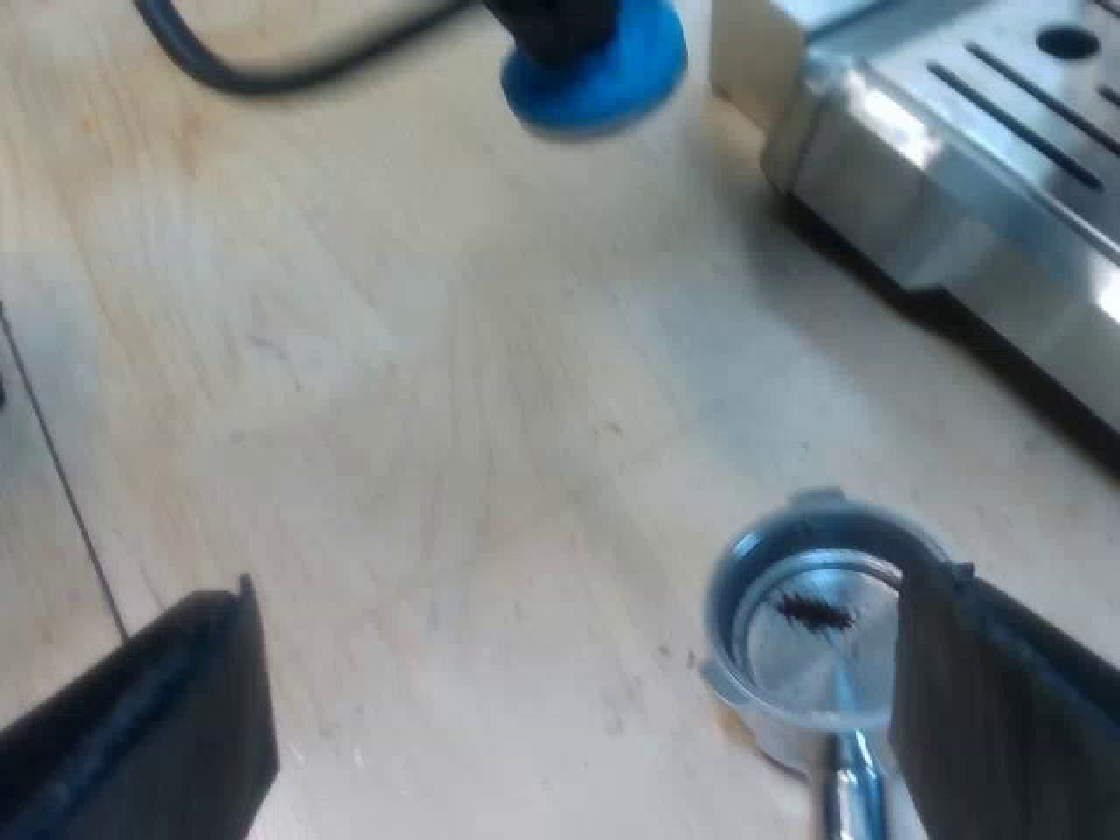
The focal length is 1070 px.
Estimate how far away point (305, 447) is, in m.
0.323
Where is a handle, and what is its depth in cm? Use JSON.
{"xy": [849, 788], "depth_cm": 24.5}
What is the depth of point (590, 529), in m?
0.300
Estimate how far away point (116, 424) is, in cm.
33.3
